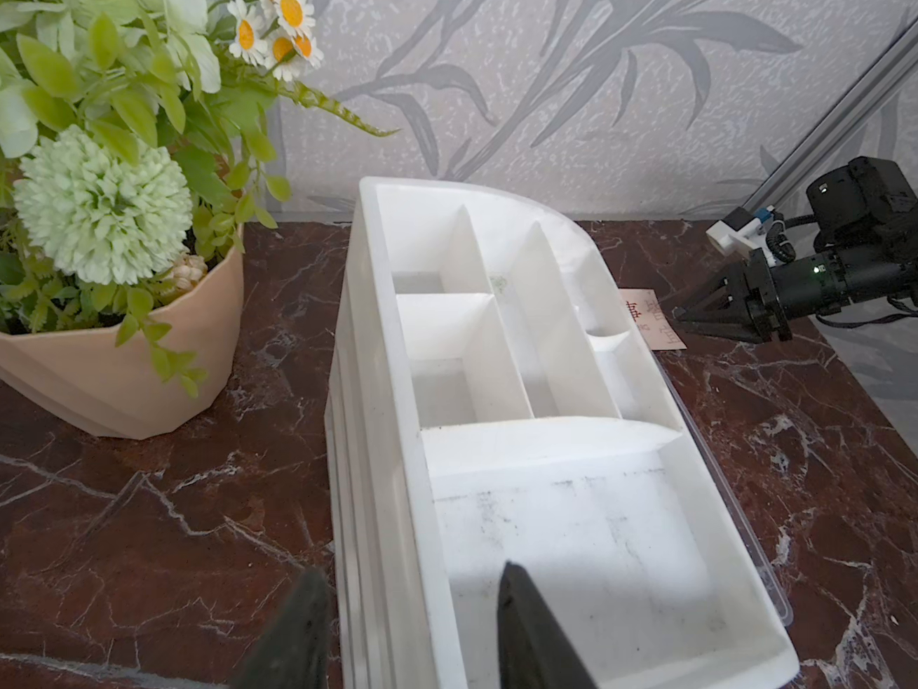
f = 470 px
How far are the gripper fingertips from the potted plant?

0.194 m

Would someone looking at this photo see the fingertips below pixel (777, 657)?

no

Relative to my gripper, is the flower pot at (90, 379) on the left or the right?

left

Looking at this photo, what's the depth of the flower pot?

0.292 m

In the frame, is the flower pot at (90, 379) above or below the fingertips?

above

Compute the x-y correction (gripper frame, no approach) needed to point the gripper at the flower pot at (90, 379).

left 0.199 m, then down 0.073 m

